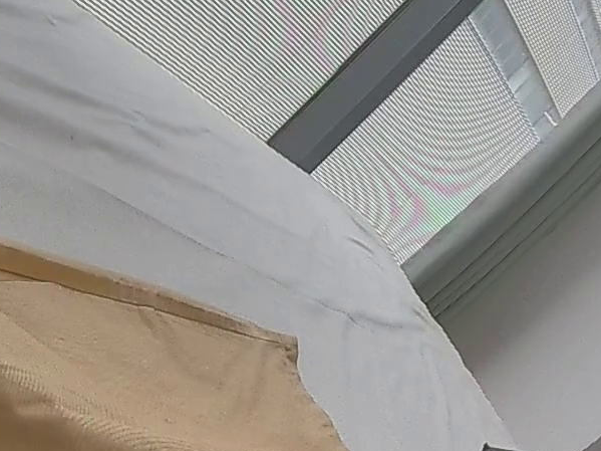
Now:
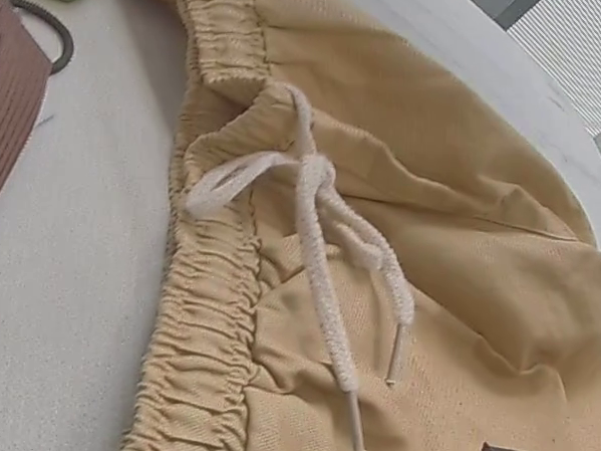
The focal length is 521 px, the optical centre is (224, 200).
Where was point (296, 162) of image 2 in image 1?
out of view
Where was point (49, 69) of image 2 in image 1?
out of view
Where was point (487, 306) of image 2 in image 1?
out of view
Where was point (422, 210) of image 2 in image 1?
out of view
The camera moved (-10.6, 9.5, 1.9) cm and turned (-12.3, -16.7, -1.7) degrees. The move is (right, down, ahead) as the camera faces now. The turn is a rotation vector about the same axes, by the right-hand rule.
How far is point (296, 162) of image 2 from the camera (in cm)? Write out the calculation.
Match in image 1: out of view, so can't triangulate
Depth by eye ≈ 18.2 cm
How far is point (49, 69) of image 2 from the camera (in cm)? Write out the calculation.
Match in image 1: out of view, so can't triangulate
Depth by eye ≈ 18.2 cm
